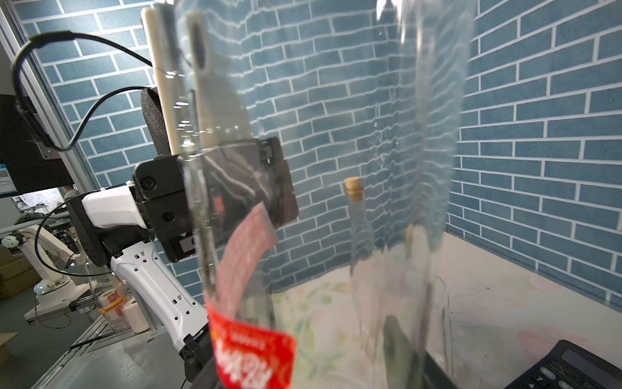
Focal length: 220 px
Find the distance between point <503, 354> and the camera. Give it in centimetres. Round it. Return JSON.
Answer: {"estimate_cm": 39}
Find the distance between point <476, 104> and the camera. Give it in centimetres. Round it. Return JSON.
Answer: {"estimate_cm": 61}
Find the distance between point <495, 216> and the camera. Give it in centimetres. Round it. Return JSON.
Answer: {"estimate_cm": 64}
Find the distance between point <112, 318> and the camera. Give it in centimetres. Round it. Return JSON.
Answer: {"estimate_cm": 71}
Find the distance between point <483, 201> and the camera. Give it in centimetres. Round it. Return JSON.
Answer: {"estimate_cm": 67}
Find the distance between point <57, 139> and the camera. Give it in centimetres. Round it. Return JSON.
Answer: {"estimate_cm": 54}
